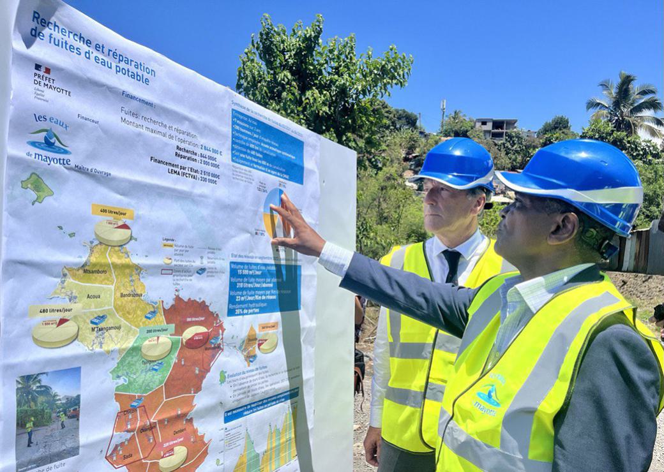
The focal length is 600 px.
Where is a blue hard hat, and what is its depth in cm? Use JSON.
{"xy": [583, 180], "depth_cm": 111.8}
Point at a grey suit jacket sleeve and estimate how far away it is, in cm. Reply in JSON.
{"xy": [410, 293], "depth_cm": 142.1}
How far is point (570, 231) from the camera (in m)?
1.131
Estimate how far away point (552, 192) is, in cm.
113.5
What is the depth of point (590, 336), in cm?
98.3
